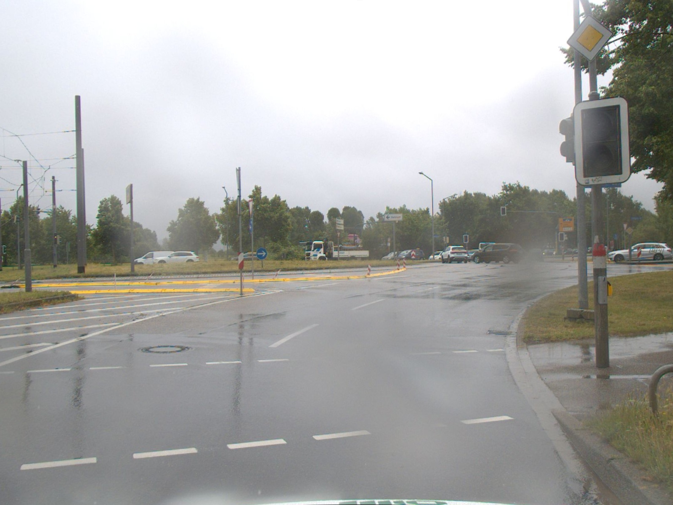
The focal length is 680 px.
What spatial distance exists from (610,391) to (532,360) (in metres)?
2.14

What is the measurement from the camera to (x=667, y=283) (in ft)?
75.9

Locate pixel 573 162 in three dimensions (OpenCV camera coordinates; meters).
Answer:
(3.00, -1.08, 8.48)

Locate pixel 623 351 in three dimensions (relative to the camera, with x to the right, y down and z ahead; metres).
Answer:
(4.03, 1.33, 9.44)

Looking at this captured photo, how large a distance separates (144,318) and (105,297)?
6.72 meters

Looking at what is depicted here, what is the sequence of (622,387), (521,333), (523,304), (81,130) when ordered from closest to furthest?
(622,387) → (521,333) → (523,304) → (81,130)

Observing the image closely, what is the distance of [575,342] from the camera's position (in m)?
10.9

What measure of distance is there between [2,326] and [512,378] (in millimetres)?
9707

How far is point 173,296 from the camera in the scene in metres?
20.4

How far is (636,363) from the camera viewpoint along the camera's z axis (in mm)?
8394

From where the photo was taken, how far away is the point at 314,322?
13773 mm

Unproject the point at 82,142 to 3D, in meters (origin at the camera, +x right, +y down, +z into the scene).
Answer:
(-12.84, -5.29, 34.70)

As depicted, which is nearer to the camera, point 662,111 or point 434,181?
point 662,111

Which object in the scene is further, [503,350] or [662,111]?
[662,111]

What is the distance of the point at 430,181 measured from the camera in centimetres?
4520

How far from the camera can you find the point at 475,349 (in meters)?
10.2

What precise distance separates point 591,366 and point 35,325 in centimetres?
1010

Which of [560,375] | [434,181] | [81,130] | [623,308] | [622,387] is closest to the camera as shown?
[622,387]

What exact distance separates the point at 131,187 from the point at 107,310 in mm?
17149

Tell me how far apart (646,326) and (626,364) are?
3973mm

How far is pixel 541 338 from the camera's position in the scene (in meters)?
10.9

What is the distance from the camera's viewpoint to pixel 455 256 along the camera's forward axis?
62.9 metres

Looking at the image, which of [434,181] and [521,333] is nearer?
[521,333]
